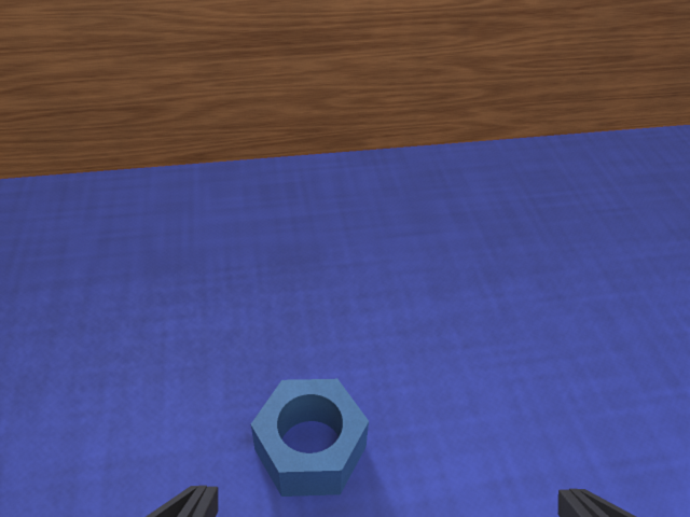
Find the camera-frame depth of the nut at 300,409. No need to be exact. About 206 millimeters.
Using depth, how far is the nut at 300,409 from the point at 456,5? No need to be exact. About 554 millimeters.
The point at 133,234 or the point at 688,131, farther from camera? The point at 688,131.
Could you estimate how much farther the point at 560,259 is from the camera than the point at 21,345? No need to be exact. About 41 millimeters.
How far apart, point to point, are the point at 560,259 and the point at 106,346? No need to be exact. About 192 millimeters.
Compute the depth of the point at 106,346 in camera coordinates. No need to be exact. About 232 millimeters.
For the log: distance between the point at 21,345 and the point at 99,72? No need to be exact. About 471 millimeters.
